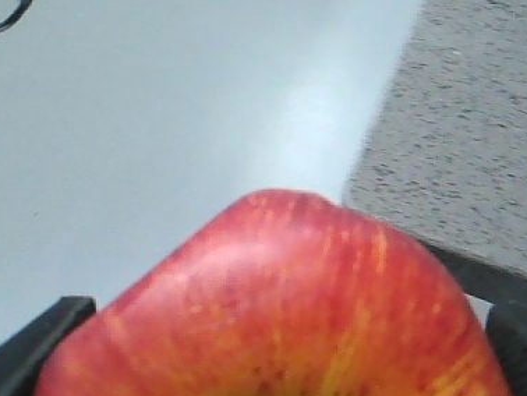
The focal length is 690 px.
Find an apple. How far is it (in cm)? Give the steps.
Pixel: (294, 377)
Opposite edges: (46, 361), (497, 361)
Apparent size = 497 - 46 = 451 px
True size ≈ 6.2 cm
Distance from the camera = focal length · true size / apparent size = 690 · 6.2 / 451 = 9.5 cm
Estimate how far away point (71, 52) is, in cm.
148.1
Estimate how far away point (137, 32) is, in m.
1.513
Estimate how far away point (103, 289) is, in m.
1.208
